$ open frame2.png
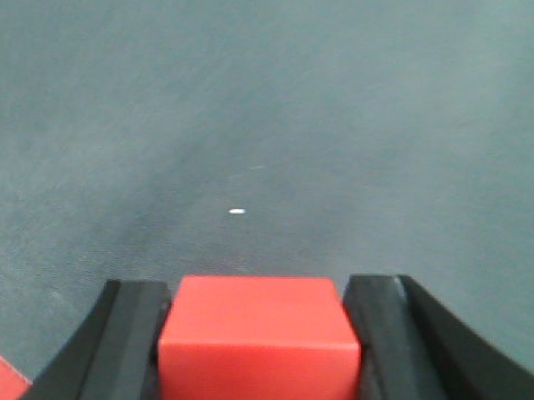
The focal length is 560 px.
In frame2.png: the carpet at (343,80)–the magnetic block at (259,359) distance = 34.5 centimeters
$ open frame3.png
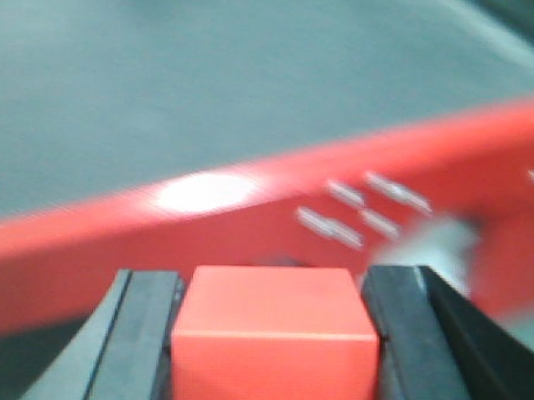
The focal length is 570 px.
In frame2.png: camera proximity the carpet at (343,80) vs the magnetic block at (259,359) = The magnetic block
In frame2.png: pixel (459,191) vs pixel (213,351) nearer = Pixel (213,351)
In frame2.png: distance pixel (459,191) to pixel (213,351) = 32.5 centimeters
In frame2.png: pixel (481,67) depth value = 42.9 centimeters
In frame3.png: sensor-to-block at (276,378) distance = 9.4 centimeters
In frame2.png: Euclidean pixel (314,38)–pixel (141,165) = 16.7 centimeters
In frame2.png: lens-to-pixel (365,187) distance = 38.2 centimeters
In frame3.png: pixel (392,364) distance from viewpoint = 8.8 centimeters
